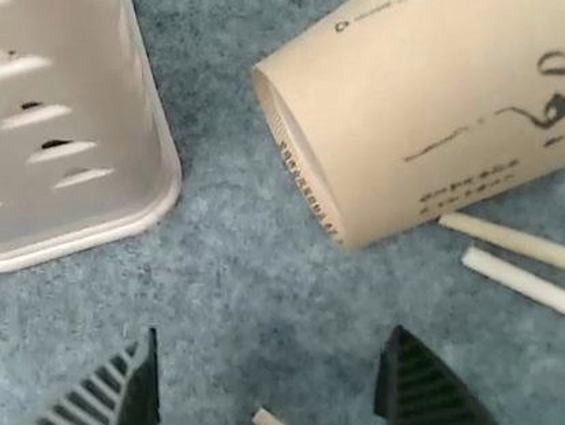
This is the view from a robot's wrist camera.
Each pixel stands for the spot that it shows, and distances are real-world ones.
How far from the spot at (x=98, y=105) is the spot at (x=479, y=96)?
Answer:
7.6 centimeters
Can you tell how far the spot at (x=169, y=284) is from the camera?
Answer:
17.3 centimeters.
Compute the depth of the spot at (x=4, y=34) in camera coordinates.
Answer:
That's 8.3 centimeters.
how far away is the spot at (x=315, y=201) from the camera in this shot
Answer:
About 17.9 centimeters.
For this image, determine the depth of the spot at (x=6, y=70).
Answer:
It's about 9.1 centimeters away.
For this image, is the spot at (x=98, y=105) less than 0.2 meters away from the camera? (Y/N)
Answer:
Y
